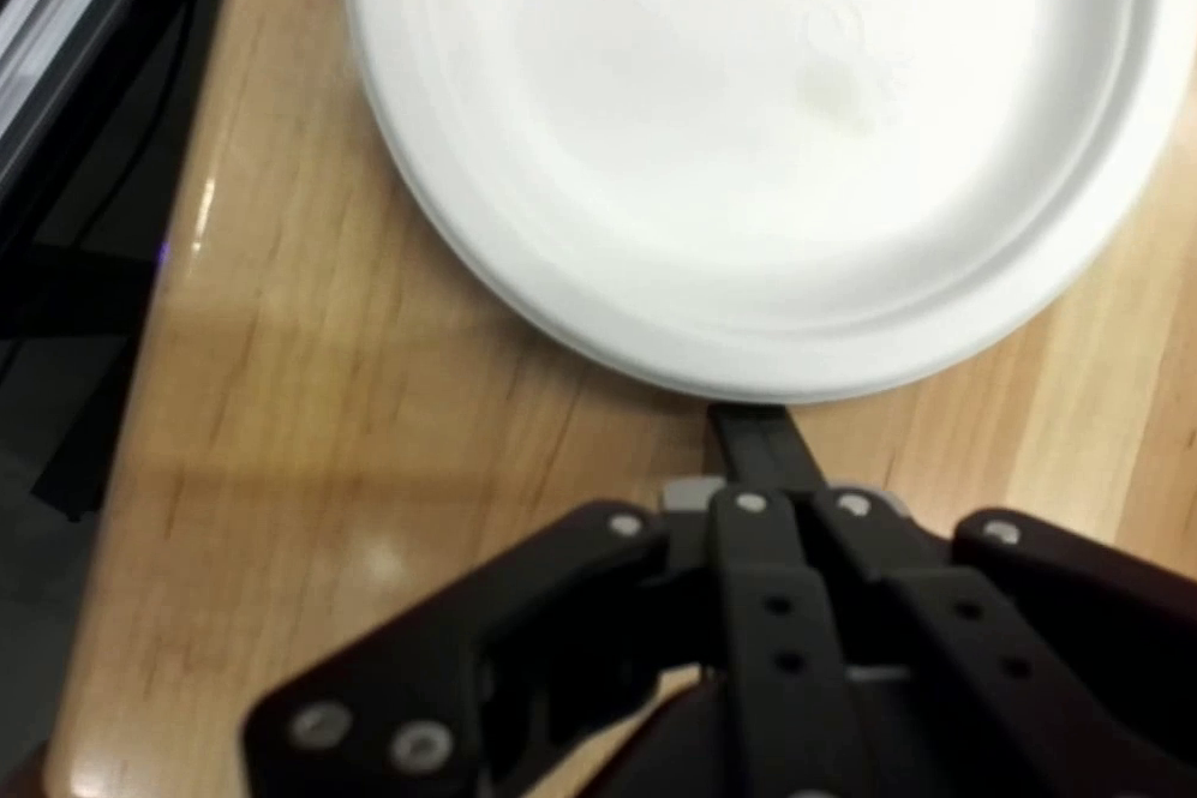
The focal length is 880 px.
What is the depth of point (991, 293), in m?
0.160
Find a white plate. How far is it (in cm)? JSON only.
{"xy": [785, 150], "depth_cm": 17.2}
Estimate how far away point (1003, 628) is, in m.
0.093
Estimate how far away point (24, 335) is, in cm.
69.4
